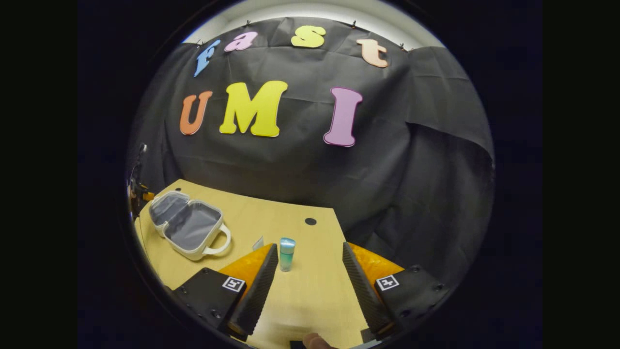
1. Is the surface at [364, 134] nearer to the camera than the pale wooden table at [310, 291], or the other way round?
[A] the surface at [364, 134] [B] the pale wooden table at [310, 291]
[B] the pale wooden table at [310, 291]
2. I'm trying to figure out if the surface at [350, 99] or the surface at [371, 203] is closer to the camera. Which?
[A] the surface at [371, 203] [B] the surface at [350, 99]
[B] the surface at [350, 99]
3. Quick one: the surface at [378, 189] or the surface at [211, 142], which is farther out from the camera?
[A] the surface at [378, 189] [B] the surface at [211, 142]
[A] the surface at [378, 189]
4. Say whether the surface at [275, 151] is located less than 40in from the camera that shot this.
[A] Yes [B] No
[A] Yes
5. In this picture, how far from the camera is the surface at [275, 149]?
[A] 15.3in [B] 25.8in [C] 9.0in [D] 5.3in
[B] 25.8in
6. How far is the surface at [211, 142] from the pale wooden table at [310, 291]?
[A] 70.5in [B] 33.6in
[B] 33.6in
